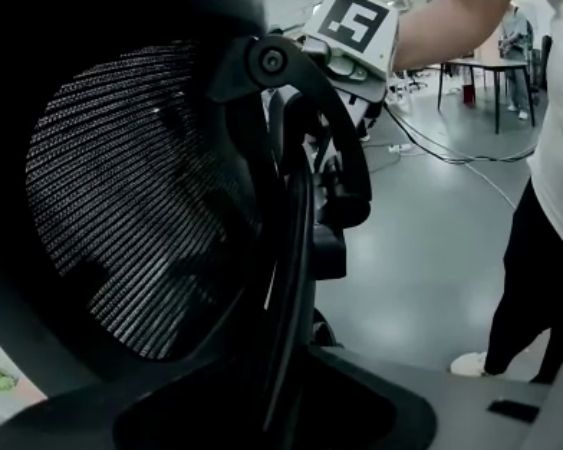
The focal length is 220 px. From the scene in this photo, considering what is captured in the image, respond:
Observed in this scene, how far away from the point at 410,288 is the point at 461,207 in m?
0.74

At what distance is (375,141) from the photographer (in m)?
2.43

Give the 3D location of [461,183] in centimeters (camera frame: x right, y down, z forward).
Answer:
(136.8, -32.7, 138.7)

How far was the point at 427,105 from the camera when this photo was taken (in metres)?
2.76

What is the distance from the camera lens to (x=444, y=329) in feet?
2.58

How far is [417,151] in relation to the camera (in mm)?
1935

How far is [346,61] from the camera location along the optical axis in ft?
0.64

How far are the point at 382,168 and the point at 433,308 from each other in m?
1.42

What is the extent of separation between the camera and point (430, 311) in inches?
34.54

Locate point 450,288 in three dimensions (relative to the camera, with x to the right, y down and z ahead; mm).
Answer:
(848, 304, 913)

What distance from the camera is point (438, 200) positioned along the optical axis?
1366mm

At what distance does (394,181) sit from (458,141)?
0.96 m

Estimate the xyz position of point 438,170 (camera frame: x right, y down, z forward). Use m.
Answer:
(1.323, -0.467, 1.600)

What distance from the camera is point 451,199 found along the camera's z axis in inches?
52.02

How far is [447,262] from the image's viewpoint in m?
1.02
